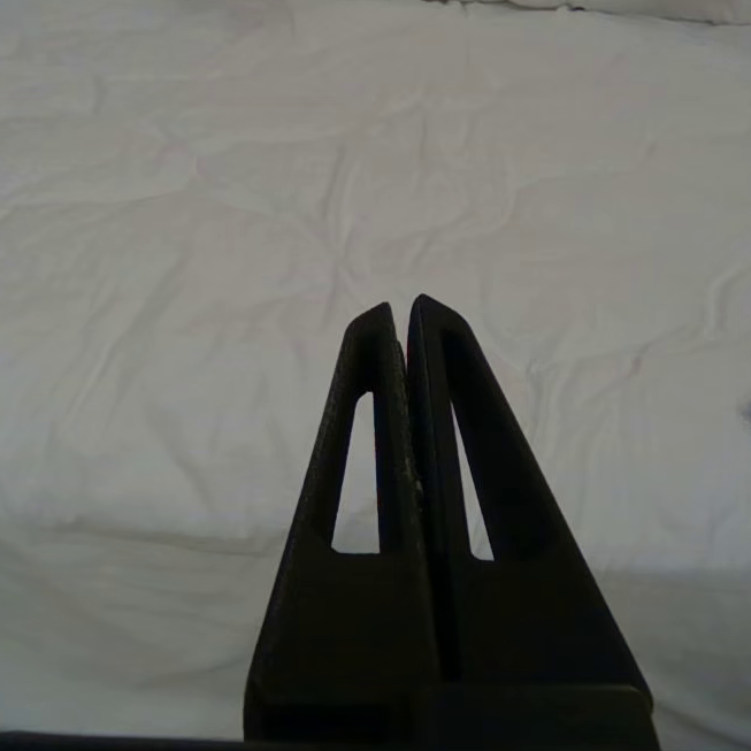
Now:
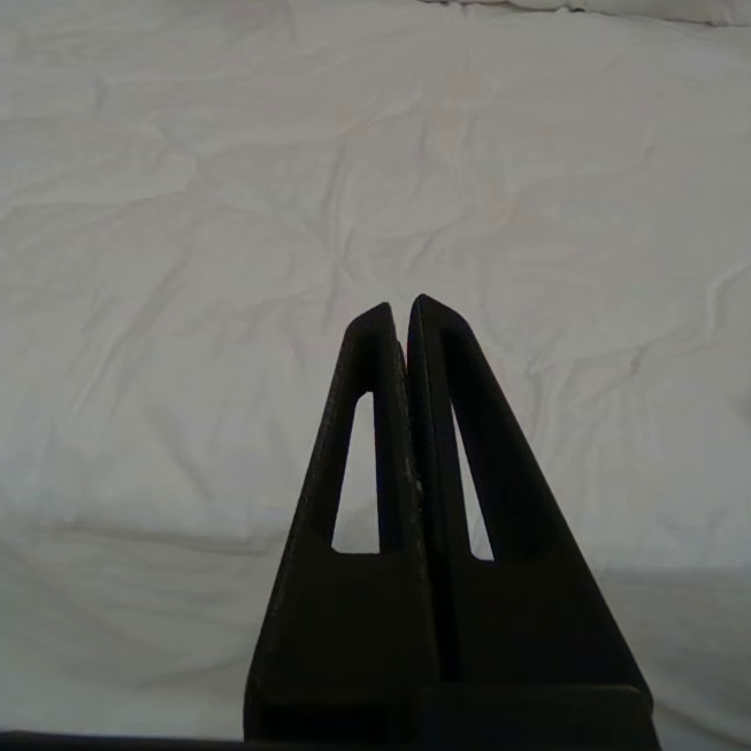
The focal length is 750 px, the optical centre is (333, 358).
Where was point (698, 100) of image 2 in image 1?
[699, 99]
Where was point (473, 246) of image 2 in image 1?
[473, 246]
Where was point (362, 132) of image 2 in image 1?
[362, 131]
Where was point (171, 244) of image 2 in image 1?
[171, 243]
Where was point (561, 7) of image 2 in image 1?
[562, 6]
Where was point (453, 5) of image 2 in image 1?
[453, 3]
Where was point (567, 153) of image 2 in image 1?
[567, 152]
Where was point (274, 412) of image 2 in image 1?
[274, 412]
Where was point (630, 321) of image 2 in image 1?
[631, 321]
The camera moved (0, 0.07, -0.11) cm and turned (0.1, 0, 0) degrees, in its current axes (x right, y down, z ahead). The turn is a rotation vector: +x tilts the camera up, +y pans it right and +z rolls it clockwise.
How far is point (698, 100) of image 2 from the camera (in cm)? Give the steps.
In image 1: (699, 99)
Lens distortion: small
Without the rotation = (699, 99) rotated by (-0.1, 0, 0) degrees = (699, 100)
Shift in x = 699 - 698 = 1 px, too small to triangulate
Estimated depth ≈ 90.6 cm
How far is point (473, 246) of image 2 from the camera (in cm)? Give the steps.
In image 1: (473, 246)
Lens distortion: small
Without the rotation = (473, 246) rotated by (-0.1, 0, 0) degrees = (473, 247)
Shift in y = 247 - 246 = 1 px, too small to triangulate
Estimated depth ≈ 63.2 cm
